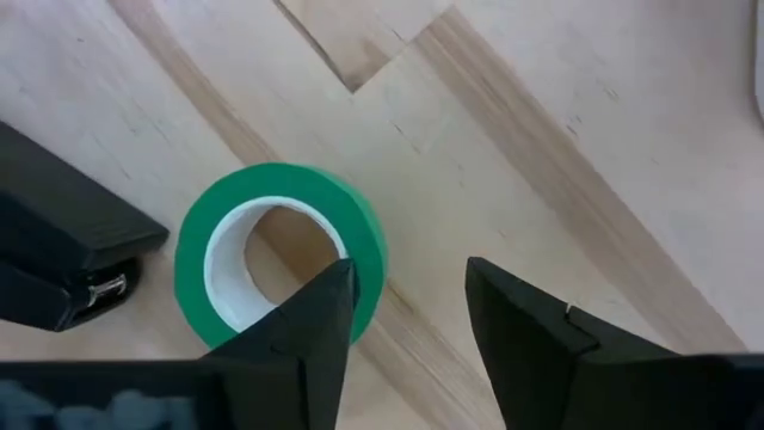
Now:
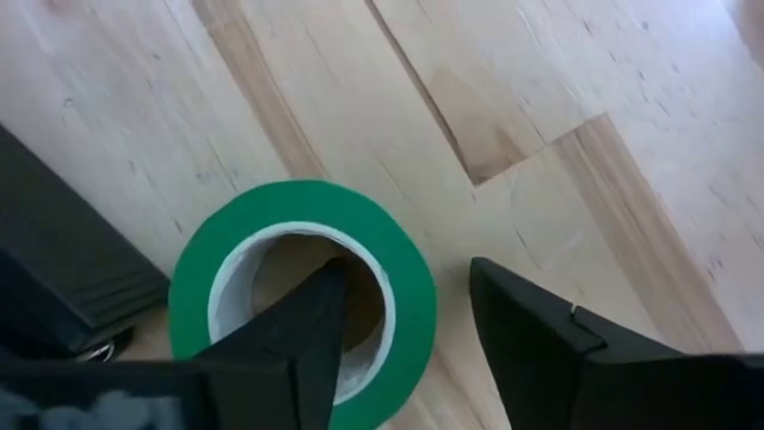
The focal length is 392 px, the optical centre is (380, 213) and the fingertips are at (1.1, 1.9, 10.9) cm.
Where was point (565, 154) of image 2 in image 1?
[423, 49]
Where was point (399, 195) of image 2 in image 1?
[293, 115]
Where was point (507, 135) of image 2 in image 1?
[372, 44]
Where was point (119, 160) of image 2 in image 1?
[71, 127]
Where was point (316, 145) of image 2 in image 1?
[220, 88]
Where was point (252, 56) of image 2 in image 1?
[155, 27]
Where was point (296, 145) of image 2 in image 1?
[204, 92]
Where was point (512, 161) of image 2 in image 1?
[379, 65]
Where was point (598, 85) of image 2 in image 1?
out of view
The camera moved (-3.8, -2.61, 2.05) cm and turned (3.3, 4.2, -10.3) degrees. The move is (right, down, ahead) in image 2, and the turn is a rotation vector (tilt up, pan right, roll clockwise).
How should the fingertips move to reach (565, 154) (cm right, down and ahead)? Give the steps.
Match in image 1: (423, 49)
Lens distortion: small
Without the rotation = (423, 49) rotated by (-3.3, -4.2, 10.3) degrees = (419, 83)
Disparity in x = 419 - 565 = -146 px
Pixels from centre = 419 - 380 = 39 px
Depth = (focal length * move right - pixels from centre * move ahead) / disparity = (392 * (-3.8) - 39 * 2.05) / (-146) = (-1489.6 - 79.95) / (-146) = -1569.55 / (-146) = 10.8 cm
Right of the camera = (x - centre x) * depth / focal length = (565 - 380) * 10.8 / 392 = 5.1 cm
Down from the camera = (y - centre y) * depth / focal length = (154 - 213) * 10.8 / 392 = -1.6 cm
Offset = (right, down, depth) - fingertips = (5.1, -1.6, 10.8) - (1.1, 1.9, 10.9) = (4.0, -3.5, -0.1) cm
Between the fingers? no
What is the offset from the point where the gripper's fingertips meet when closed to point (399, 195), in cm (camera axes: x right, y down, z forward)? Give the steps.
Match in image 1: (293, 115)
Lens distortion: small
Without the rotation = (293, 115) rotated by (-3.3, -4.2, 10.3) degrees = (281, 121)
Disparity in x = 281 - 399 = -118 px
Pixels from centre = 281 - 380 = -99 px
Depth = (focal length * move right - pixels from centre * move ahead) / disparity = (392 * (-3.8) - (-99) * 2.05) / (-118) = (-1489.6 - (-202.95)) / (-118) = -1286.65 / (-118) = 10.9 cm
Right of the camera = (x - centre x) * depth / focal length = (399 - 380) * 10.9 / 392 = 0.5 cm
Down from the camera = (y - centre y) * depth / focal length = (195 - 213) * 10.9 / 392 = -0.5 cm
Offset = (right, down, depth) - fingertips = (0.5, -0.5, 10.9) - (1.1, 1.9, 10.9) = (-0.6, -2.4, 0.0) cm
Between the fingers? no
